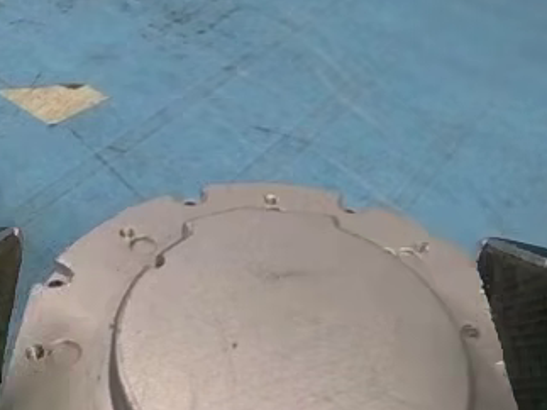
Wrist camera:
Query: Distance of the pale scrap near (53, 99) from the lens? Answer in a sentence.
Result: The camera is 0.22 m from the pale scrap near (53, 99).
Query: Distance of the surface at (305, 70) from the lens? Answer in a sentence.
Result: The camera is 0.25 m from the surface at (305, 70).
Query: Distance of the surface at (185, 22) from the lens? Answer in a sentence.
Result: The camera is 0.27 m from the surface at (185, 22).
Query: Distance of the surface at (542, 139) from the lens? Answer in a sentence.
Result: The camera is 0.24 m from the surface at (542, 139).
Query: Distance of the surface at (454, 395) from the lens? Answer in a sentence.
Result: The camera is 0.09 m from the surface at (454, 395).
